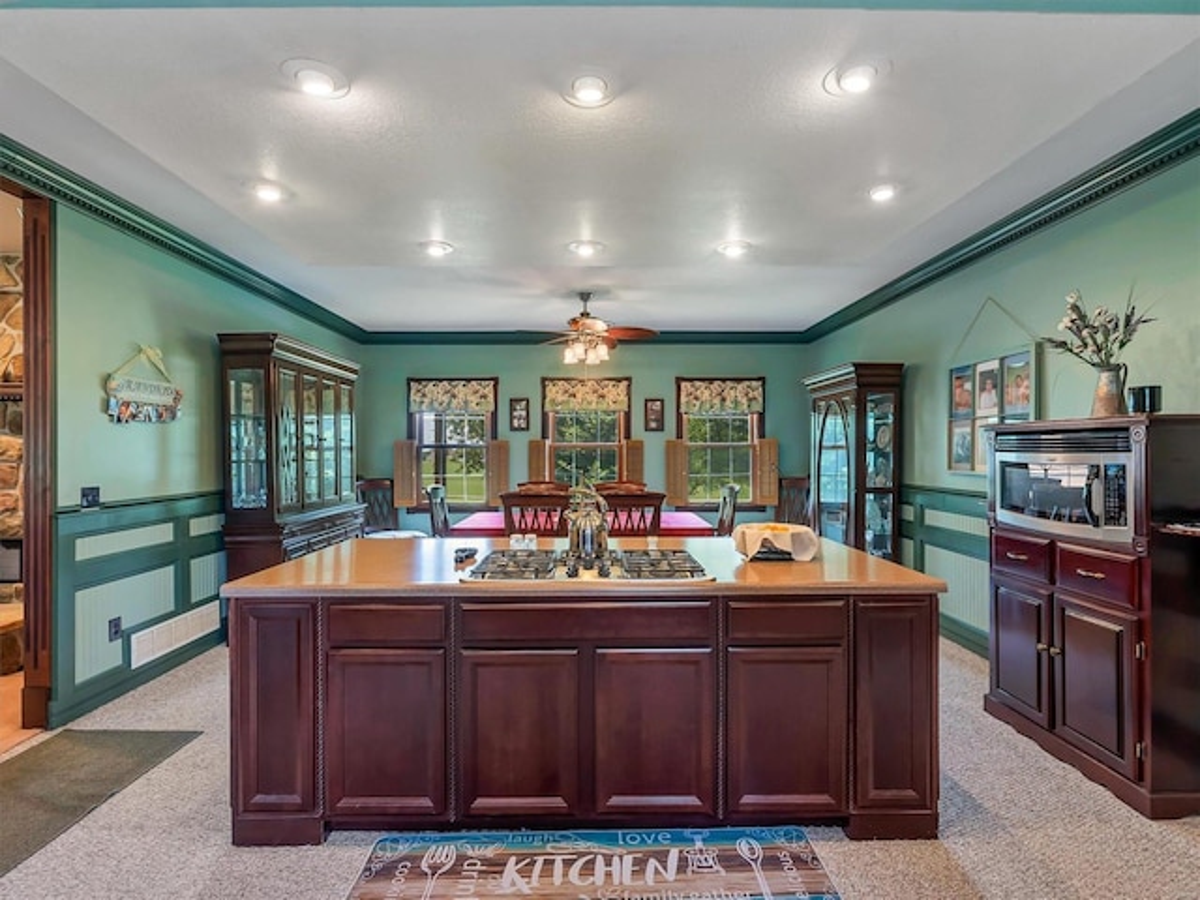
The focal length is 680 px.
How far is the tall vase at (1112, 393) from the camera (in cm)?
273.6
